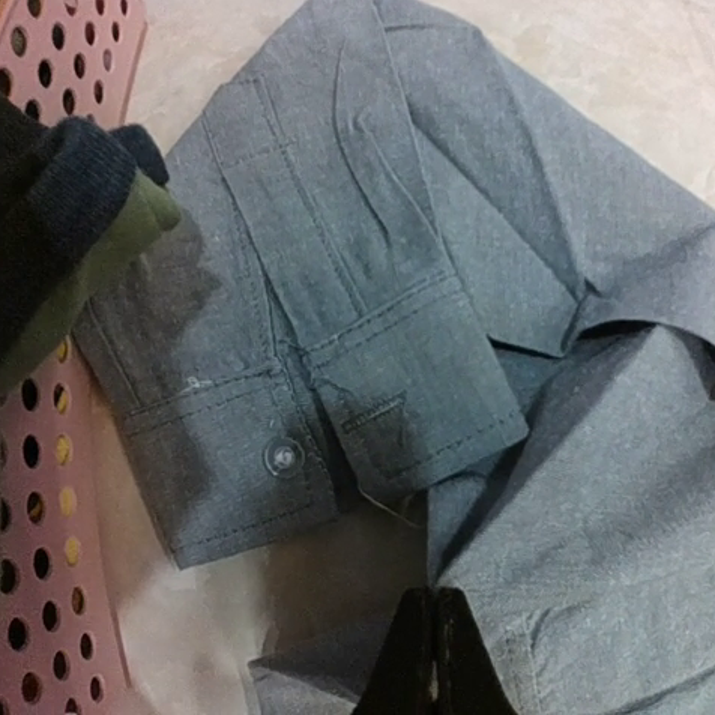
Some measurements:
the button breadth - 0.011 m
